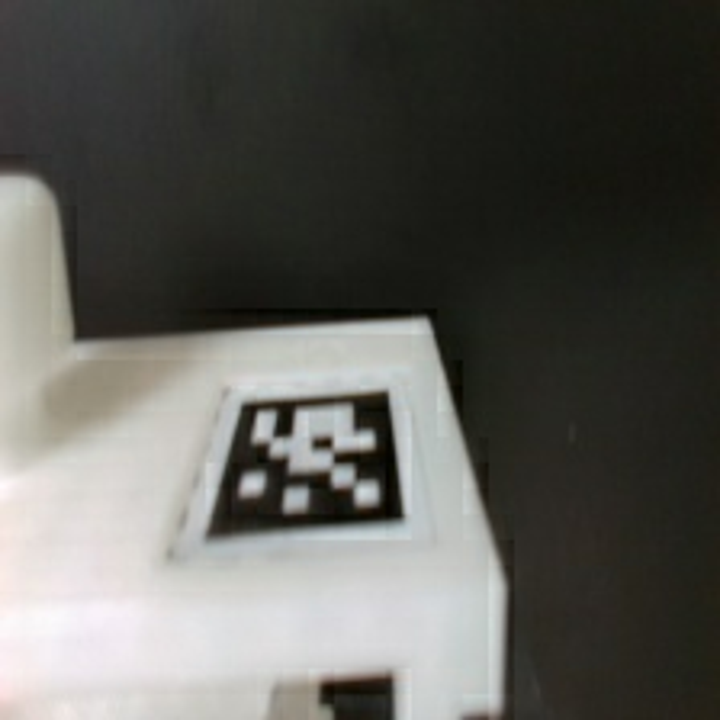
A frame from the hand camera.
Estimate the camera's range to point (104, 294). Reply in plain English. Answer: Roughly 9.7cm.
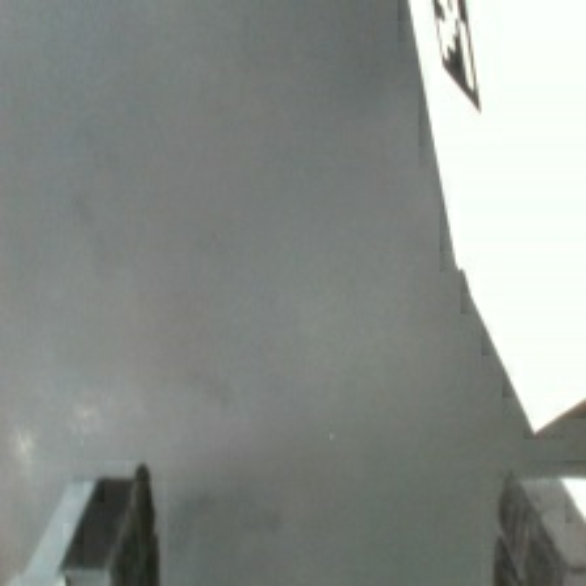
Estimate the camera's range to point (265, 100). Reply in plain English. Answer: Roughly 10.9cm.
